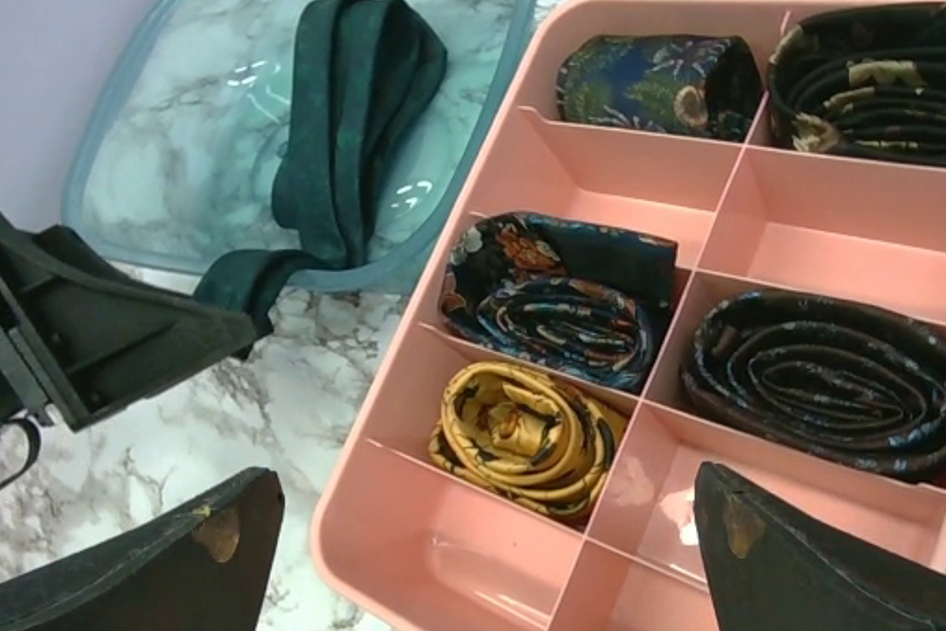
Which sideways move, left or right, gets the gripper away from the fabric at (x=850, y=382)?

left

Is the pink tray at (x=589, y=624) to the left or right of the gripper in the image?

right

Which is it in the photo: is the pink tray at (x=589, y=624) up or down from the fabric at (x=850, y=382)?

down

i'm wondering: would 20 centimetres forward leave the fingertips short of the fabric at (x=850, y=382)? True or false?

false

